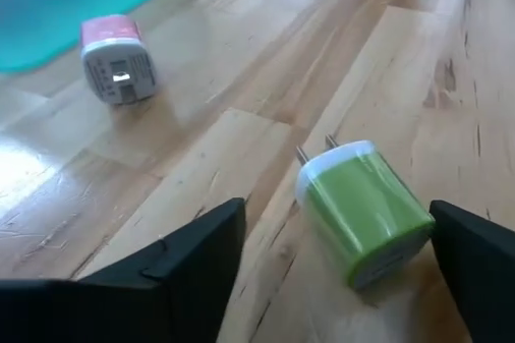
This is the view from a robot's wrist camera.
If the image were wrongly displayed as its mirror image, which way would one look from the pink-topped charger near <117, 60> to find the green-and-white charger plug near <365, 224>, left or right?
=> left
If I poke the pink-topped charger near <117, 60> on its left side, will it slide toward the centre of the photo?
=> yes
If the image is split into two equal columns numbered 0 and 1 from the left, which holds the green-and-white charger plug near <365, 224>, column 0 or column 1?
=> column 1
